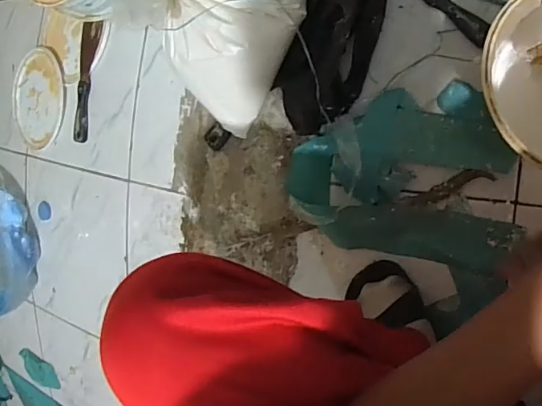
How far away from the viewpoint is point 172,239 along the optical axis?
0.75m

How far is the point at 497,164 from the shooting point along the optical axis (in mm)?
530

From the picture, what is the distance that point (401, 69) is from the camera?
22.08 inches

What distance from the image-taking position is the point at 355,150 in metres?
0.56

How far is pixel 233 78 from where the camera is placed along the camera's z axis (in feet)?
1.93

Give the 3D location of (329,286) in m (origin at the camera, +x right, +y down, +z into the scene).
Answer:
(0.075, 0.110, 0.646)

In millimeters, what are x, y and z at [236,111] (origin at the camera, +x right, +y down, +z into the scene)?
(-48, -113, 621)

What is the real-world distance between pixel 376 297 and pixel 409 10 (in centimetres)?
35.7

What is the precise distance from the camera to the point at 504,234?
0.54 meters

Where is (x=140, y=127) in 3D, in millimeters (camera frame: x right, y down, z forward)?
(-209, -111, 743)

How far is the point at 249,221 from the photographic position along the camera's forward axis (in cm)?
67.7

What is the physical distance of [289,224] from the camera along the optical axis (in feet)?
2.18

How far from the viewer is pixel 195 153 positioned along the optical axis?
70.2 cm
